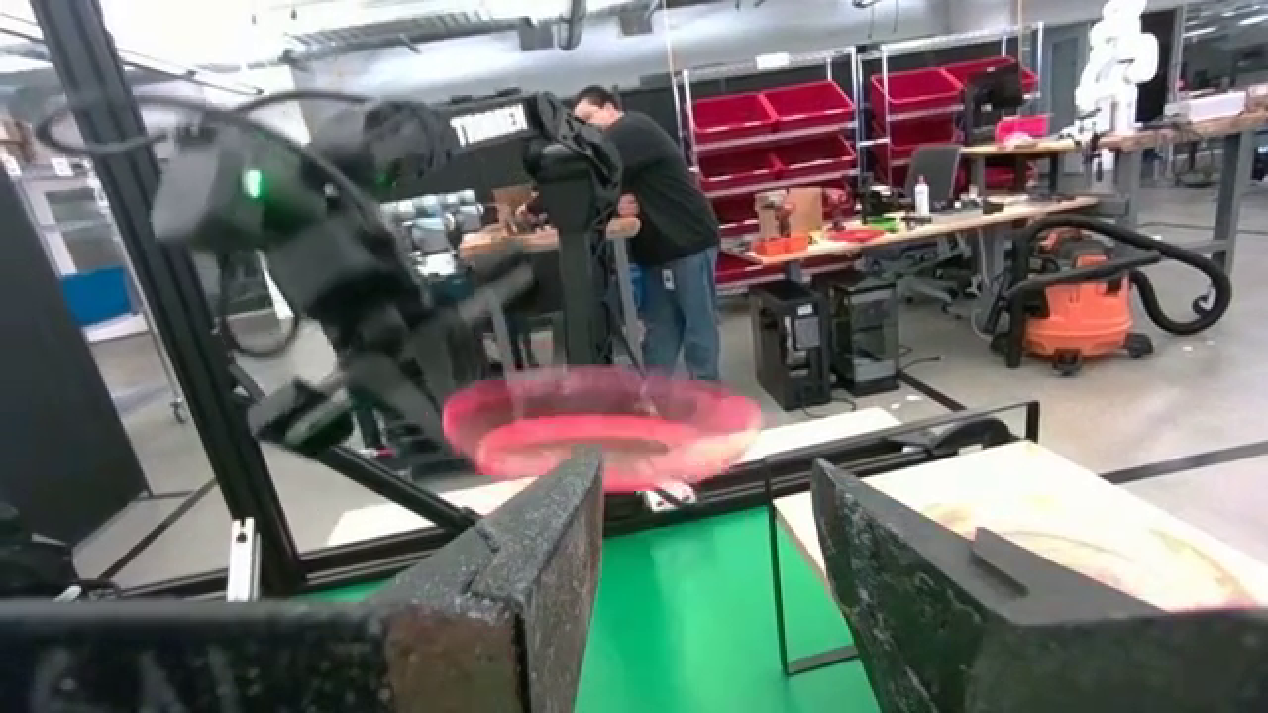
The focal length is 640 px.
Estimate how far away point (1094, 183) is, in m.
3.130
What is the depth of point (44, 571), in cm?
60.6
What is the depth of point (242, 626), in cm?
3.6
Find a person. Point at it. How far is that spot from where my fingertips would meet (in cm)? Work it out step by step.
Where the fingertips would meet: pixel (698, 467), depth ~ 10.9 cm
Person: pixel (664, 220), depth ~ 251.8 cm
Forward = object depth - fingertip depth = 251.8 - 10.9 = 240.9 cm
Right of the fingertips ~ 10.0 cm
Down from the fingertips ~ -55.6 cm
Straight-line distance = sqrt(forward**2 + right**2 + down**2) = sqrt(240.9**2 + 10.0**2 + (-55.6)**2) = 247.4 cm
